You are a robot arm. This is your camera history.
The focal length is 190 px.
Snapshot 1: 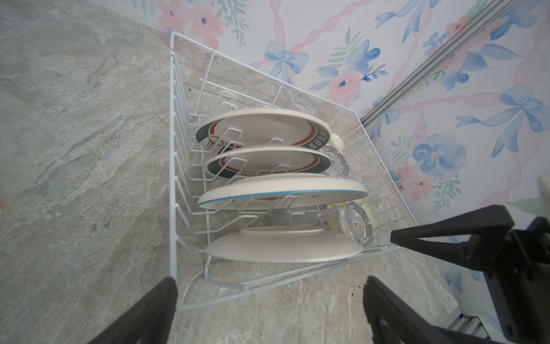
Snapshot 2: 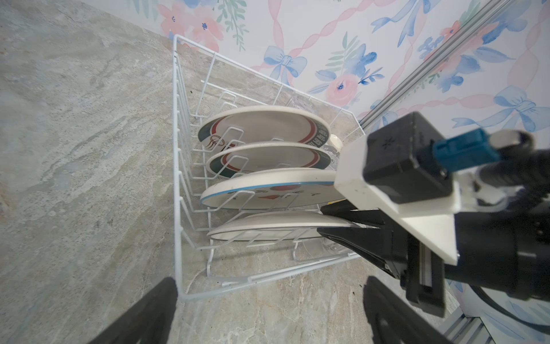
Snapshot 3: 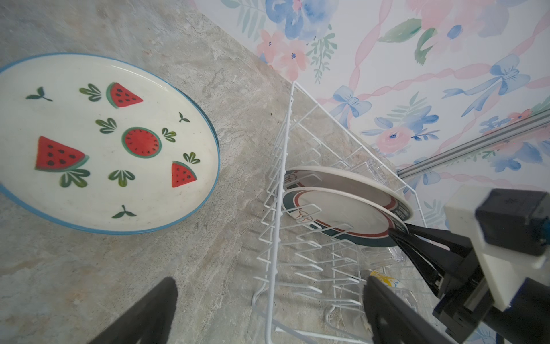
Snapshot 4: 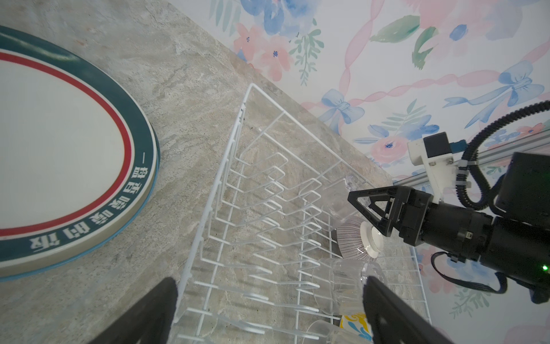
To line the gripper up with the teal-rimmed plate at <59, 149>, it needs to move 20.0 cm left.
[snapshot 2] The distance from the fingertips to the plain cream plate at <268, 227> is 8.5 cm.
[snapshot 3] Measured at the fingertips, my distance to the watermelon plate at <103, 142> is 22.4 cm.
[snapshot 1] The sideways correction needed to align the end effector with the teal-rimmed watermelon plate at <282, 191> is 1.1 cm right.
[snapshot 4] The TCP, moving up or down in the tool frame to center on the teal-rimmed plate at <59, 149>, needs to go 2.8 cm up.
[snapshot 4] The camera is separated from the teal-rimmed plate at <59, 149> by 18.4 cm.
